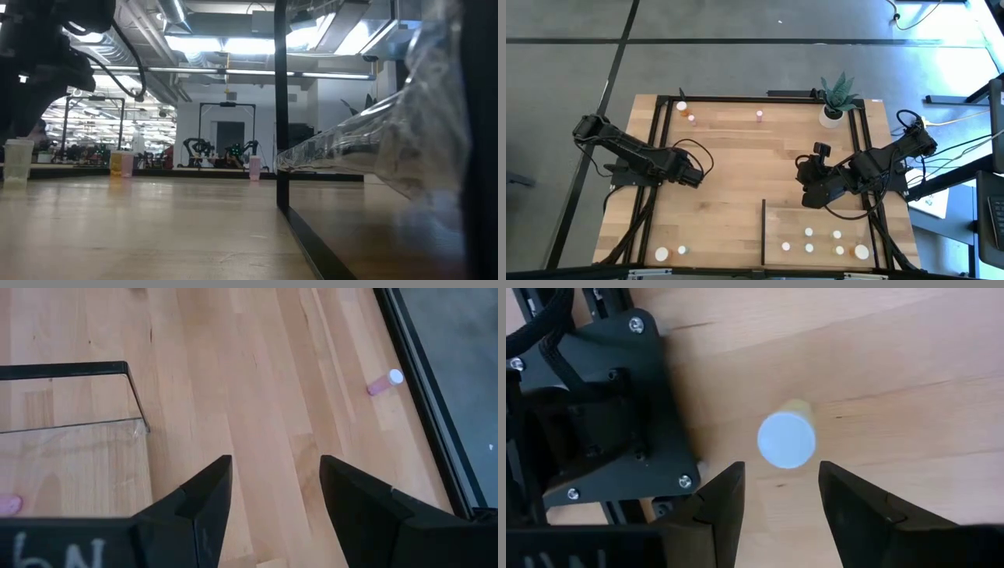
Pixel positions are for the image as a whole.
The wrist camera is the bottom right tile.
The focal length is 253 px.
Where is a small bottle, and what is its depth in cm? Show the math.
Location: (787, 437)
Edge pixels: (757, 438), (815, 430)
Apparent size = √((815 - 757)² + (438 - 430)²) = 59 px
Actual size ≈ 2.5 cm
Depth = focal length × actual size / apparent size = 253 × 2.5 / 59 = 10.7 cm
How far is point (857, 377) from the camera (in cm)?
15.6
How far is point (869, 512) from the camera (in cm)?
6.5
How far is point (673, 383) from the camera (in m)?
0.187
